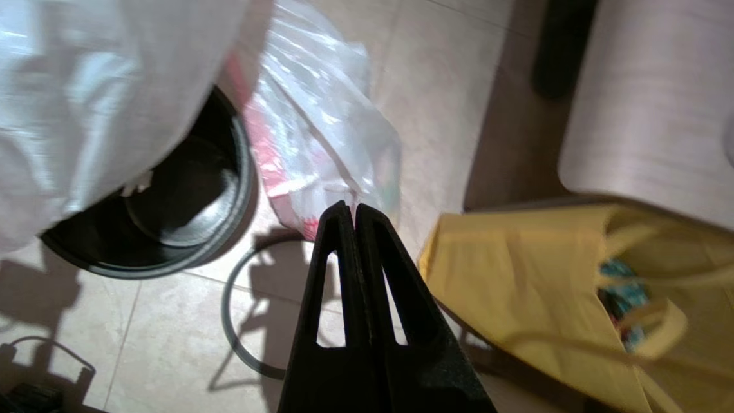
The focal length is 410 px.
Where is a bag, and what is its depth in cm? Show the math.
Position in the image: (326, 144)
Edge pixels: (250, 138), (368, 99)
Span in the image = sqrt((368 - 250)**2 + (138 - 99)**2) = 124 px
Real span ~ 15.7 cm
Distance from the camera = focal length * real span / span in the image = 410 * 15.7 / 124 = 51.9 cm
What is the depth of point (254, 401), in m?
0.714
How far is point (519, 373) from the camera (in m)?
0.770
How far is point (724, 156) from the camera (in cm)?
35.7
